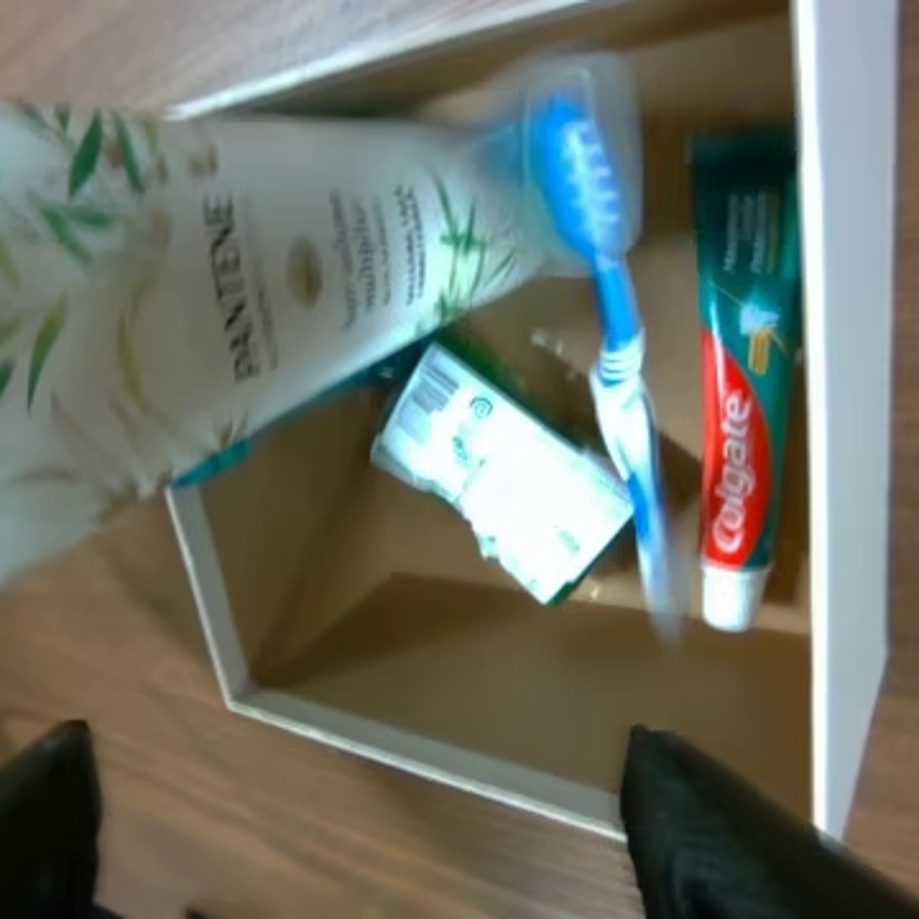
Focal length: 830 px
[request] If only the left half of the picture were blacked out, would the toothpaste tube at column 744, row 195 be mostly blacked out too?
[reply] no
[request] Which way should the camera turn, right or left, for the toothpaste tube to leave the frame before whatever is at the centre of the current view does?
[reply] left
